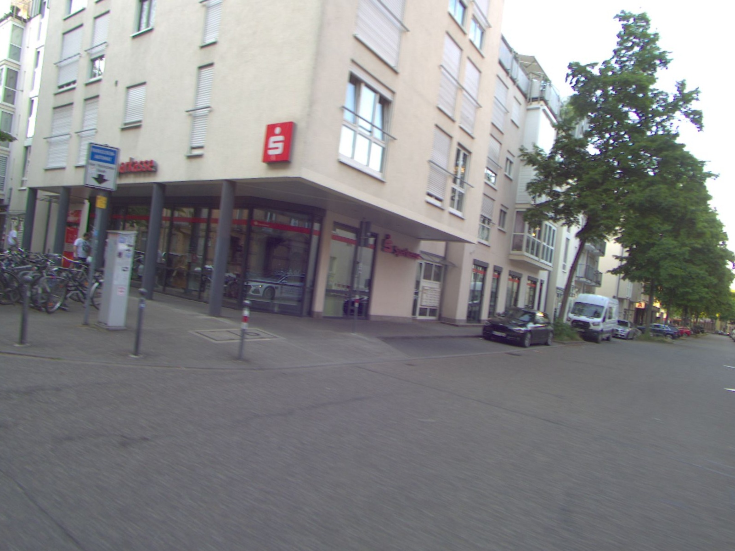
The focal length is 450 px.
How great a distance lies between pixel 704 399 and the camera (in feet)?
30.4

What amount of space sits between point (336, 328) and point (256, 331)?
9.68ft

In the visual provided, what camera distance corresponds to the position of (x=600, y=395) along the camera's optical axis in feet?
27.1

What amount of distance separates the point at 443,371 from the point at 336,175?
481 centimetres

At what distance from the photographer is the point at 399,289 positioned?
17.3 m

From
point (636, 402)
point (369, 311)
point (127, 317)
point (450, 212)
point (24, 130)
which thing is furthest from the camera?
point (24, 130)

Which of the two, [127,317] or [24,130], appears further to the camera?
[24,130]

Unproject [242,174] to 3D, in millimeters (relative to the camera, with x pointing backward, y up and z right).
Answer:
(-10662, 2246, -2869)

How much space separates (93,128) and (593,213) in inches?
761

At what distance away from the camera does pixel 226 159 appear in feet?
36.2

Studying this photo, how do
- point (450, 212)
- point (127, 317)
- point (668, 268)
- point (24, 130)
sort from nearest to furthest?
point (127, 317)
point (450, 212)
point (24, 130)
point (668, 268)

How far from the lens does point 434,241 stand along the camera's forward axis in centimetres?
1994

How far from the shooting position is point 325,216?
1376 cm

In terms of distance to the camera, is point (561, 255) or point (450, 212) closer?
point (450, 212)

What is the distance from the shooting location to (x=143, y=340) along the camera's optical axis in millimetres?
7616

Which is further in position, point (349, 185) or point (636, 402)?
point (349, 185)

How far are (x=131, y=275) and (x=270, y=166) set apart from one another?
353 centimetres

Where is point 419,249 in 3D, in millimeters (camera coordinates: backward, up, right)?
(-18253, 1008, 2124)

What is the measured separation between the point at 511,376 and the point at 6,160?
3568 centimetres

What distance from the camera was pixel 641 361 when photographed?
16.4 meters

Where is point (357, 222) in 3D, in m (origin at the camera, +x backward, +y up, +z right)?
(-14.91, 1.68, -0.33)

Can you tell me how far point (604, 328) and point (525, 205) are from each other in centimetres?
834

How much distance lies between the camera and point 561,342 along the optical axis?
2062cm
